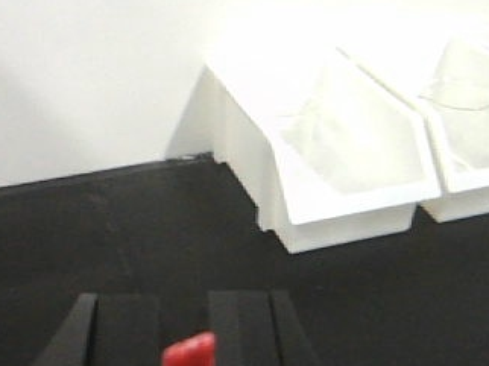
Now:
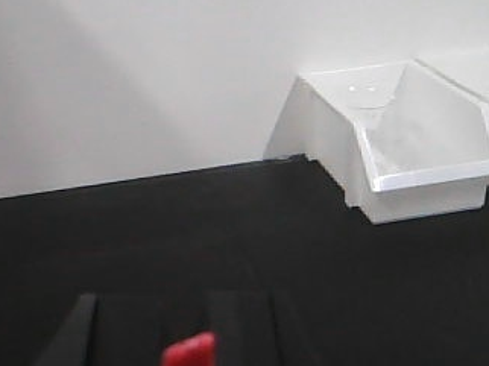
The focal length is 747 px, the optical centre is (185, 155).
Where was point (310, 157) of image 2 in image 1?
[219, 158]
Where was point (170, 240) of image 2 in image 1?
[53, 277]
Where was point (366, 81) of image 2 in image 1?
[282, 72]
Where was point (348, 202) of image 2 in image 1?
[262, 224]
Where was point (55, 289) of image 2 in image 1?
out of view
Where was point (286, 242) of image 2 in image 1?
[190, 278]
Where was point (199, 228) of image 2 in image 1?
[89, 258]
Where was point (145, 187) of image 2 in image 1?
[24, 197]
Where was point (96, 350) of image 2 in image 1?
on the gripper
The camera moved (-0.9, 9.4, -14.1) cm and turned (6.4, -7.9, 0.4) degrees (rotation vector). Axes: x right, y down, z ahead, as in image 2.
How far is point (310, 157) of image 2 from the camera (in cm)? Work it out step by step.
In image 1: (219, 158)
Lens distortion: small
Without the rotation = (219, 158) rotated by (-6.4, 7.9, -0.4) degrees = (325, 242)
Shift in y = 242 - 157 = 85 px
Pixels from centre = 242 - 155 = 87 px
Depth = (focal length · move down - pixels from centre · move ahead) / shift = (747 · 9.4 - 87 · (-14.1)) / 85 = (7021.8 - (-1226.7)) / 85 = 8248.5 / 85 = 97.0 cm
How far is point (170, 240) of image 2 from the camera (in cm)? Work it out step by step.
In image 1: (53, 277)
Lens distortion: small
Without the rotation = (53, 277) rotated by (-6.4, 7.9, -0.4) degrees = (157, 363)
Shift in y = 363 - 240 = 123 px
Pixels from centre = 363 - 155 = 208 px
Depth = (focal length · move down - pixels from centre · move ahead) / shift = (747 · 9.4 - 208 · (-14.1)) / 123 = (7021.8 - (-2932.8)) / 123 = 9954.6 / 123 = 80.9 cm
